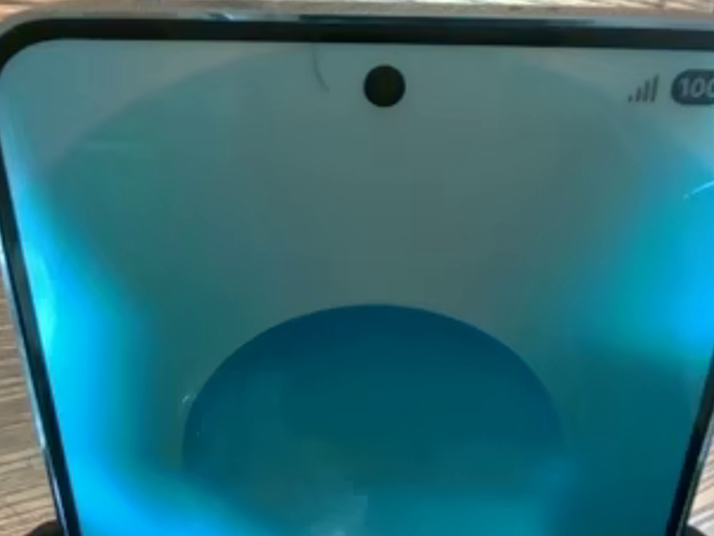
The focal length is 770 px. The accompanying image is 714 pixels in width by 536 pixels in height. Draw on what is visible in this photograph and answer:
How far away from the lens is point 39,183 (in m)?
0.070

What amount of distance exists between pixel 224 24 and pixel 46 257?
0.028m

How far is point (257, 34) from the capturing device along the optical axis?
0.064 meters

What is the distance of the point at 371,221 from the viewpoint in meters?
0.070

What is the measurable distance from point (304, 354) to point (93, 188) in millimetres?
25

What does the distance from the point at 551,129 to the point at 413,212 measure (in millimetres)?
14

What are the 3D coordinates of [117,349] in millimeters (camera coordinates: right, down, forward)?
(-24, 8, 77)

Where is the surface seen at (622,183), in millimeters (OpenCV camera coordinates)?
(23, -7, 67)

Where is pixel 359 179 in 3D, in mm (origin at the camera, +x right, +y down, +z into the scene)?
(0, -8, 68)

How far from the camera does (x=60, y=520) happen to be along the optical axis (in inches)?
3.42

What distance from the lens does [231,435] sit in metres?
0.081

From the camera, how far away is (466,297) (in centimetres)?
7.3

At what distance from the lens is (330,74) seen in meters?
0.065

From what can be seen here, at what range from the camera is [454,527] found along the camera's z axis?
0.278 ft

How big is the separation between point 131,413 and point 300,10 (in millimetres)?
44

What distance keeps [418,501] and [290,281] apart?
0.097 ft

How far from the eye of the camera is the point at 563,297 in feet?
0.236

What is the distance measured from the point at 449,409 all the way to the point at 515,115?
3.1 cm
